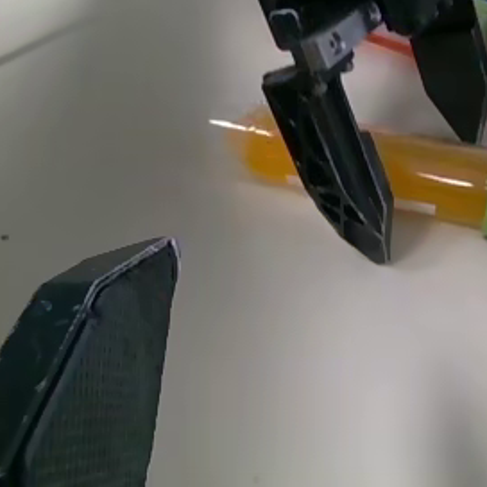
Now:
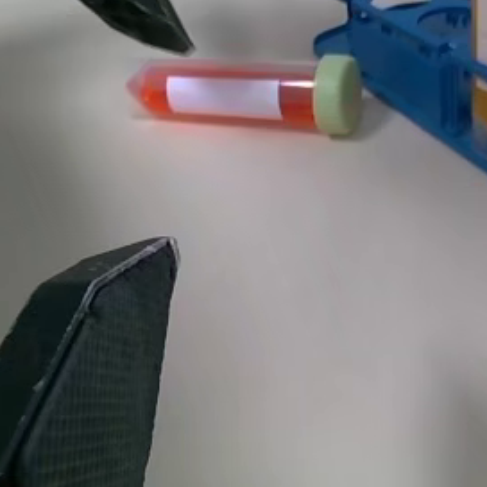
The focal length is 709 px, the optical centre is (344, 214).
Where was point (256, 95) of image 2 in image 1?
hidden
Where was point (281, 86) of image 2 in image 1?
hidden
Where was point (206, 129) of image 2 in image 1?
hidden
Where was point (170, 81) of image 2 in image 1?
out of view
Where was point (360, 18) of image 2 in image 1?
out of view
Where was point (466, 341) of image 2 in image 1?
out of view
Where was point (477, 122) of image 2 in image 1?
out of view
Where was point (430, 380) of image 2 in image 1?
out of view
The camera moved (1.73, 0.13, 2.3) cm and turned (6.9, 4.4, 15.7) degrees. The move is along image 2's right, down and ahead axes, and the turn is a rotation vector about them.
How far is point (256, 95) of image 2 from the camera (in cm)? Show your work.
Same point in image 1: hidden, so can't triangulate
Depth by eye: about 30.8 cm
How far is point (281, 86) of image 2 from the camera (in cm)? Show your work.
Same point in image 1: hidden, so can't triangulate
Depth by eye: about 30.5 cm
